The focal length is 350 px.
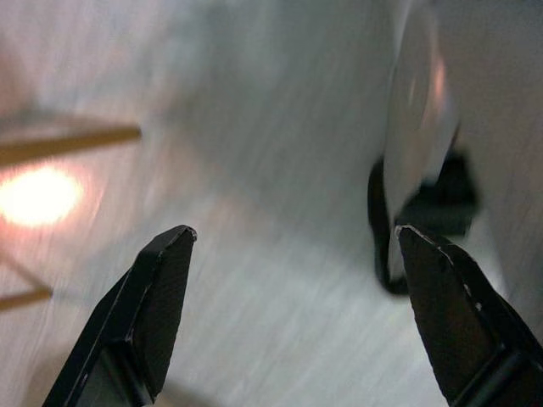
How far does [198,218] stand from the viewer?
475mm

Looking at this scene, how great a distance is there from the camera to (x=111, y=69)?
17.00 inches

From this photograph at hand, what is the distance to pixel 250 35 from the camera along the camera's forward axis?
39.7cm

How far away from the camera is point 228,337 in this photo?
521 millimetres

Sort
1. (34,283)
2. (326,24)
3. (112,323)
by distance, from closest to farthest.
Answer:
(112,323), (326,24), (34,283)

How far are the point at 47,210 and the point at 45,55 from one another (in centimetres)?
21.8

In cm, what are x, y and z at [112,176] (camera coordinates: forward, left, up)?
(47.9, 22.5, 3.6)

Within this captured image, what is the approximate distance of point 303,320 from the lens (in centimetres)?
49.8

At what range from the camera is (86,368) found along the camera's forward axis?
0.197 ft

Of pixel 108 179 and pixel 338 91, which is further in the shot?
pixel 108 179

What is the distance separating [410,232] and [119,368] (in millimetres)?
84

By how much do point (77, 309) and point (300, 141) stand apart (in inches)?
17.75

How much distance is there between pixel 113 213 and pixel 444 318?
495mm

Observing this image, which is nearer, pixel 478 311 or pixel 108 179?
pixel 478 311

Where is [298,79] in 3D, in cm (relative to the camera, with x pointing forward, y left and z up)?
(40.6, -2.8, 14.5)

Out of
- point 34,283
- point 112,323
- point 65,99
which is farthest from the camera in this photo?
point 34,283

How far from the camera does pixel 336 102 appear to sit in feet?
1.336

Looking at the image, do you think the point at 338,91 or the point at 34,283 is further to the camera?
the point at 34,283

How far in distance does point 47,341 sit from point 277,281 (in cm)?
44.0

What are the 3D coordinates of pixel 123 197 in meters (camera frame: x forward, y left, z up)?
(0.485, 0.212, 0.008)

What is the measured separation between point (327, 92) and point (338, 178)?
10.4 cm

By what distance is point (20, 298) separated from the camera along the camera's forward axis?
55.8 cm

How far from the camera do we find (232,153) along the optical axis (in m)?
0.444
